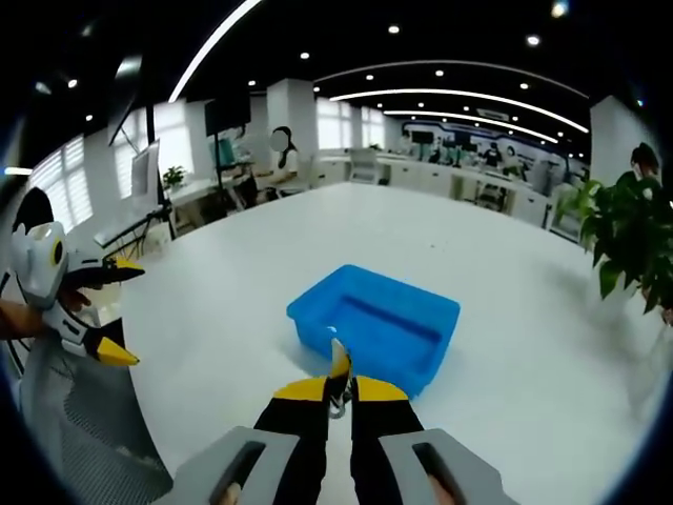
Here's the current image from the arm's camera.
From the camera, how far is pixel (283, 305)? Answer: It's 0.322 m away.
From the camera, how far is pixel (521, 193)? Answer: It's 1.651 m away.
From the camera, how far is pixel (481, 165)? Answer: It's 3.845 m away.
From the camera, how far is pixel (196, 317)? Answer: It's 0.294 m away.
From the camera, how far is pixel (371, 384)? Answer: It's 0.093 m away.
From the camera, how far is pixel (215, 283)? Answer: It's 0.374 m away.
